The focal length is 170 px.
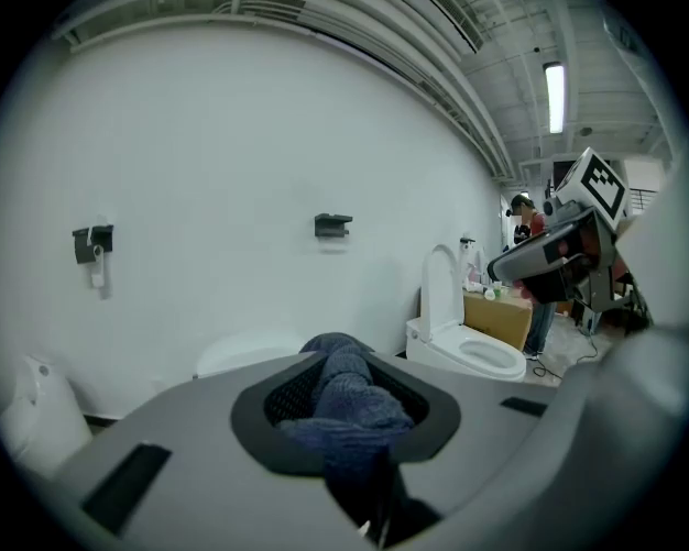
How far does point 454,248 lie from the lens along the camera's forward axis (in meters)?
1.575

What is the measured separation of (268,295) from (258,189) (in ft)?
1.565

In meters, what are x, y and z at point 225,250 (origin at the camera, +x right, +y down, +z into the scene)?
(-0.496, -0.105, 0.598)

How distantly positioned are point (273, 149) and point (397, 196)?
0.830 metres

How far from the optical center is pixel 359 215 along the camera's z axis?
0.919 m

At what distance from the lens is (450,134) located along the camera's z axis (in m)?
1.474

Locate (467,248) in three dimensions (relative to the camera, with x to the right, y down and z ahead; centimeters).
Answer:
(142.9, -31.9, 167.1)

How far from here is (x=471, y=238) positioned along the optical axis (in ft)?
5.925

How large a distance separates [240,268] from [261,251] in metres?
0.118

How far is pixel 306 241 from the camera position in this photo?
77.9 centimetres

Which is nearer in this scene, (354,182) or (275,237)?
(275,237)

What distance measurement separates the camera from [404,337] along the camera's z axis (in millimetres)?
1272

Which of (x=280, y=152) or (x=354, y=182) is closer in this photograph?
(x=280, y=152)

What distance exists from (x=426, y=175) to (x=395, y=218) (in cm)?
61.7

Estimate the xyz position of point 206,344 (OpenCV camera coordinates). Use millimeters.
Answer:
(-612, 310, 577)

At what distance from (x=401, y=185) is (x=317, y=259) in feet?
2.704

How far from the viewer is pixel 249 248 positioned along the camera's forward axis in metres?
0.650

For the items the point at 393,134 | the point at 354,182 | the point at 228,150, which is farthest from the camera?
the point at 393,134

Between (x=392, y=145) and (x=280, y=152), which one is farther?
(x=392, y=145)

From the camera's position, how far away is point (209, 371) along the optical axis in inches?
14.33

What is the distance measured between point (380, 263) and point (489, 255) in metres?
2.693

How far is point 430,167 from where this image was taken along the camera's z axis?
4.121 feet

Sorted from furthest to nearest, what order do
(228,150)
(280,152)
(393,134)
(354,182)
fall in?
(393,134), (354,182), (280,152), (228,150)
